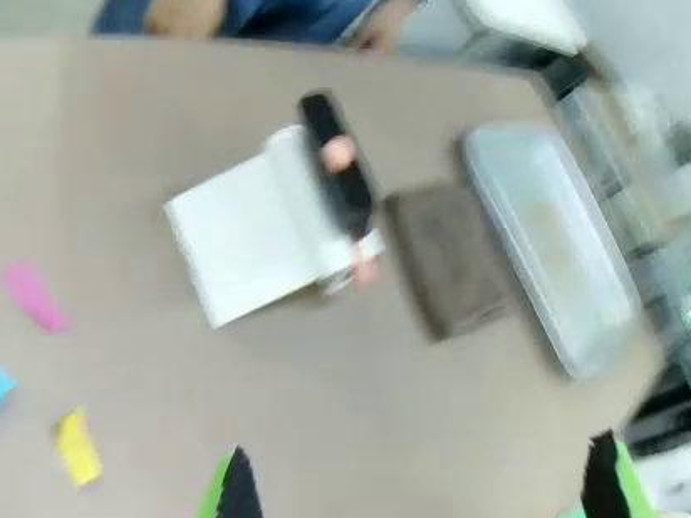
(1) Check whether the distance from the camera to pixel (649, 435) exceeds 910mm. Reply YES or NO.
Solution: YES.
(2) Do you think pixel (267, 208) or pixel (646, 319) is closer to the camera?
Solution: pixel (267, 208)
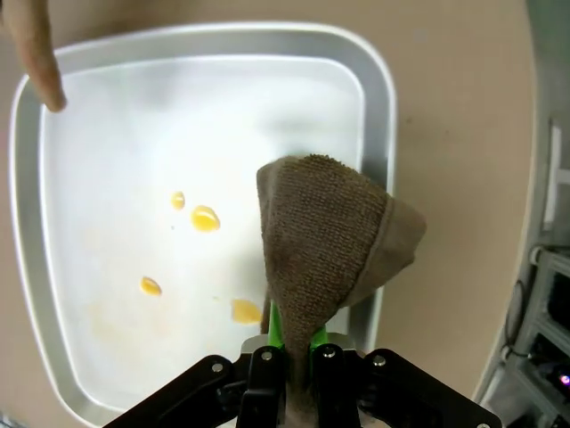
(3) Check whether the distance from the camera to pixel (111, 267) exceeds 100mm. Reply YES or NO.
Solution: YES.
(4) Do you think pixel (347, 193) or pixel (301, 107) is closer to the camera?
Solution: pixel (347, 193)
